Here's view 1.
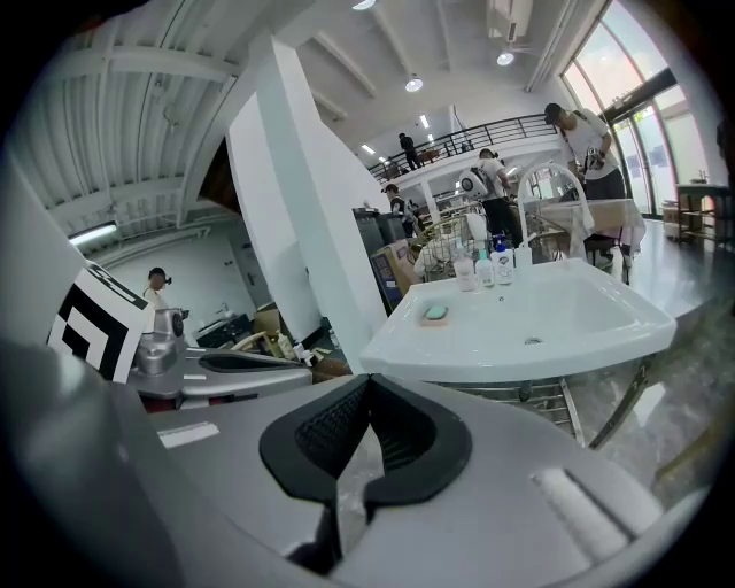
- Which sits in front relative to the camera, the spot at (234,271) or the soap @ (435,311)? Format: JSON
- {"answer": "soap @ (435,311)"}
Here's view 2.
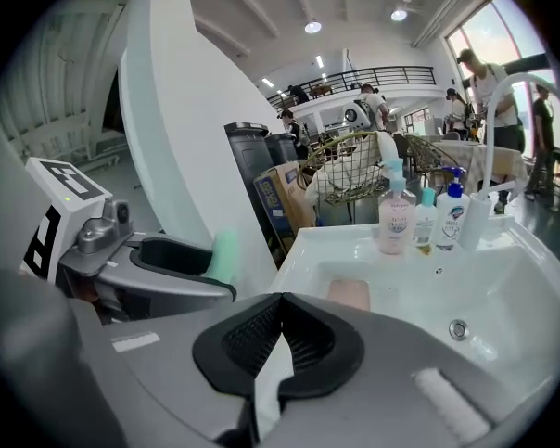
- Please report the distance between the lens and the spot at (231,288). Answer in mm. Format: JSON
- {"answer_mm": 107}
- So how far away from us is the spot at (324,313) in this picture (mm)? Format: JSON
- {"answer_mm": 65}
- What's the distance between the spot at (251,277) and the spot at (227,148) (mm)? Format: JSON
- {"answer_mm": 514}
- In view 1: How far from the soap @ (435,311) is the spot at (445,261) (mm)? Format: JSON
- {"answer_mm": 518}
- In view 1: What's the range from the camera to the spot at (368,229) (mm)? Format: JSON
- {"answer_mm": 1379}
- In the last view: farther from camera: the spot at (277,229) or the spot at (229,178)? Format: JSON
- {"answer": "spot at (277,229)"}
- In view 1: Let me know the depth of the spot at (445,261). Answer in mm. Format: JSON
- {"answer_mm": 985}
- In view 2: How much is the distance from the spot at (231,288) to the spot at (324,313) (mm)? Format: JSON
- {"answer_mm": 77}
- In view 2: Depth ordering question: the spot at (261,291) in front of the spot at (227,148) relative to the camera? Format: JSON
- {"answer": false}
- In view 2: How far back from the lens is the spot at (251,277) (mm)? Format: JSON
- {"answer_mm": 545}
